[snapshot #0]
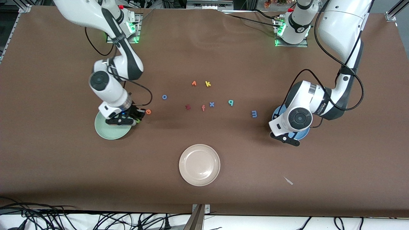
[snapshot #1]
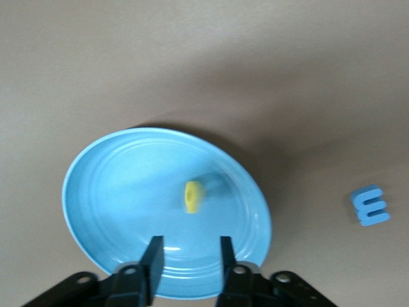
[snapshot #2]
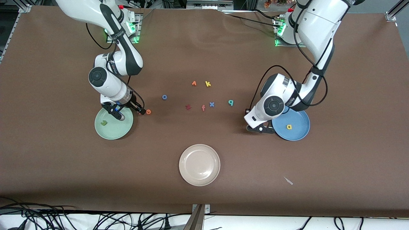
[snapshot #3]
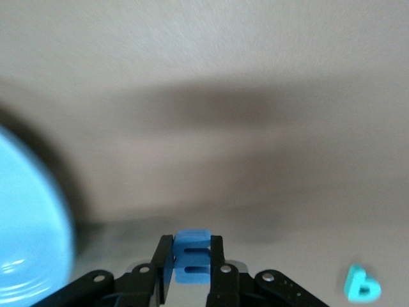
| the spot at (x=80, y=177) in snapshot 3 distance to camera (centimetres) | 17.7 |
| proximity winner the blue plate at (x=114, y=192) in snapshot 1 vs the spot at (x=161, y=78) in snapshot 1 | spot at (x=161, y=78) in snapshot 1 |
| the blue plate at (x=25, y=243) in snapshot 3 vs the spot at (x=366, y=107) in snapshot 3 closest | spot at (x=366, y=107) in snapshot 3 |
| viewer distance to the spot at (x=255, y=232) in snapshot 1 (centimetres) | 22.5 |
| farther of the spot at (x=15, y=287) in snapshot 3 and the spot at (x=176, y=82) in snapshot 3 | spot at (x=15, y=287) in snapshot 3 |
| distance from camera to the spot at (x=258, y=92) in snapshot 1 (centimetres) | 19.5 |
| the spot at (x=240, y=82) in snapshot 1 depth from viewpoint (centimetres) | 19.4 |
